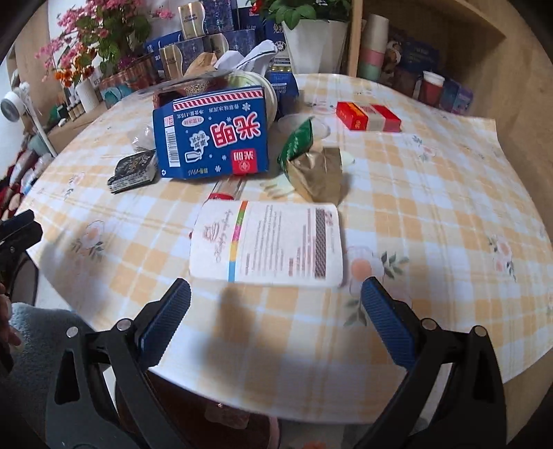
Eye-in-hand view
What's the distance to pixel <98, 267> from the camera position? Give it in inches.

I'd say 5.8 inches.

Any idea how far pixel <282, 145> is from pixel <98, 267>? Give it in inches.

approx 9.4 inches

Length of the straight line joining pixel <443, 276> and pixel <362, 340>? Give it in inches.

approx 3.7 inches

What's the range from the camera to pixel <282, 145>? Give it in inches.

9.4 inches or so.

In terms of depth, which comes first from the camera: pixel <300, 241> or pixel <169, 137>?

Should be pixel <300, 241>.

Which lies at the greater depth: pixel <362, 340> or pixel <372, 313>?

It's pixel <362, 340>.

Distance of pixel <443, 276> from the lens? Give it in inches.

5.3 inches or so.

